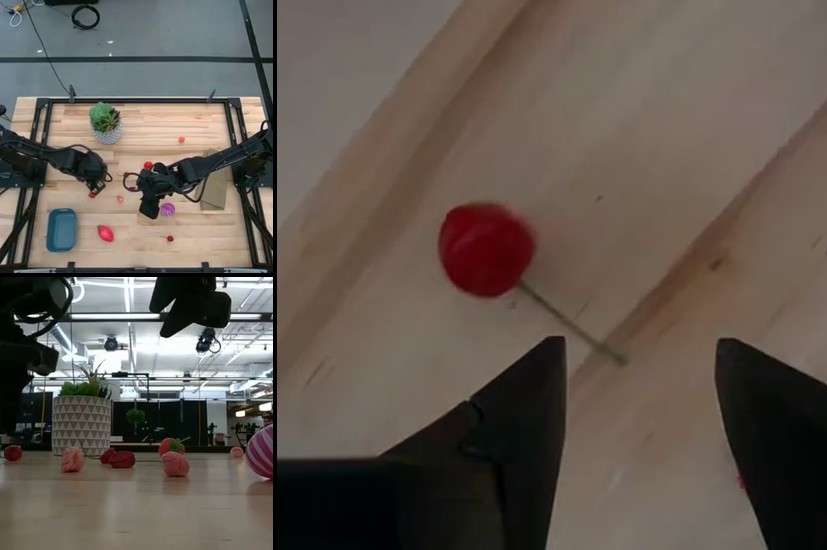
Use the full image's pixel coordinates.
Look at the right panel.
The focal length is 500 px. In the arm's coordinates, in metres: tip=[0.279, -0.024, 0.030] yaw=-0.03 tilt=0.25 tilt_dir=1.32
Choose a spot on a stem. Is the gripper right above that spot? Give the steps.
Stem: pixel (570, 323)
Spot straight below the gripper: (622, 329)
Error right in the image ≈ -0.015 m
Error up in the image ≈ 0.002 m
Image right, in the arm's axes = (cos(yaw), sin(yaw)) = (cos(-0.03), sin(-0.03)) = (1.000, -0.030)
Image up, in the arm's axes = (-sin(yaw), cos(yaw)) = (0.030, 1.000)
Move = error right × image right + error up × image up = -0.015 × (1.000, -0.030) + 0.002 × (0.030, 1.000) = (-0.015, 0.002) m
New position = tip + move = (0.279, -0.024) + (-0.015, 0.002) = (0.264, -0.022) m
Length of the move = √((-0.015)² + 0.002²) = 0.015 m
Lined up (within 0.02 m)? 0.015 < 0.02, so yes
